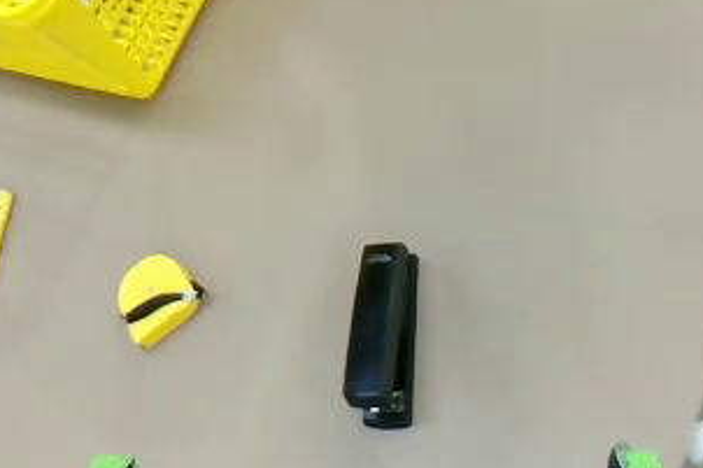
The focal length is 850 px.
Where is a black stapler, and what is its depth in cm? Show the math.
Location: (382, 322)
Opposite edges: (376, 427), (383, 245)
Apparent size = √((383 − 376)² + (427 − 245)²) = 182 px
Actual size ≈ 11.8 cm
Distance from the camera = focal length × actual size / apparent size = 850 × 11.8 / 182 = 55.1 cm
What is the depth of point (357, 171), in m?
0.63
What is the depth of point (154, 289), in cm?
61.7
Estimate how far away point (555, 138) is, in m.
0.58
